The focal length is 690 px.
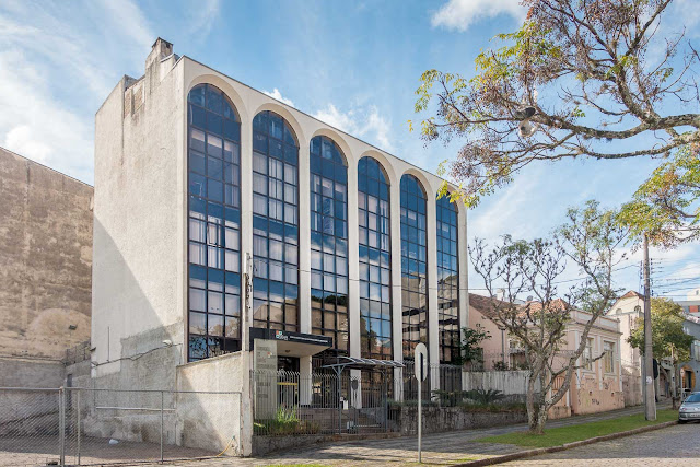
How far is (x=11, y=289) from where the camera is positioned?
31812 mm

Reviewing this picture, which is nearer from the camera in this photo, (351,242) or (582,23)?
(582,23)

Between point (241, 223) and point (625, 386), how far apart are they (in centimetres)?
3105

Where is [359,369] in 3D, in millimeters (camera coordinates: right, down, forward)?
(426, 6209, 31406)

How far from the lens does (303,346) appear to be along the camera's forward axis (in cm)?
2773

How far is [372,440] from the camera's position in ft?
72.0

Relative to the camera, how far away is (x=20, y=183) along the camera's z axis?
33.2 metres

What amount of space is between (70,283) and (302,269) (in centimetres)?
1247

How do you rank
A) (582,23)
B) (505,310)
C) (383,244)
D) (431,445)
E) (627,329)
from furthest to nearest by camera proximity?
(627,329), (383,244), (505,310), (431,445), (582,23)

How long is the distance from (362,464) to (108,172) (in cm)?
2088

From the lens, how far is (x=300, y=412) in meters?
20.9

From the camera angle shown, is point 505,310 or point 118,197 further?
point 118,197

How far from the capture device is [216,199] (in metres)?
27.1

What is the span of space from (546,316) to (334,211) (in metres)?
11.2

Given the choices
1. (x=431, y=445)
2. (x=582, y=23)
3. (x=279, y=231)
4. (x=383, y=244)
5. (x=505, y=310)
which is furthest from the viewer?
(x=383, y=244)

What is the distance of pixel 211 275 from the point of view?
2645 centimetres

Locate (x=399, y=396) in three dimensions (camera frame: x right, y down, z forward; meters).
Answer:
(2.29, 7.50, 31.58)

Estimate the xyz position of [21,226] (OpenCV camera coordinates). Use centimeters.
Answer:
(-1575, -31, 3288)

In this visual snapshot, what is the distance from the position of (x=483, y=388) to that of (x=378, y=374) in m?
5.91

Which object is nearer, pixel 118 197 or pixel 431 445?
pixel 431 445

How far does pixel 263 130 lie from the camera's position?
2966cm

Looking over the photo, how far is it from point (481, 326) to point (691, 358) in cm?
3430

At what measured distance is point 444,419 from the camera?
2728 cm
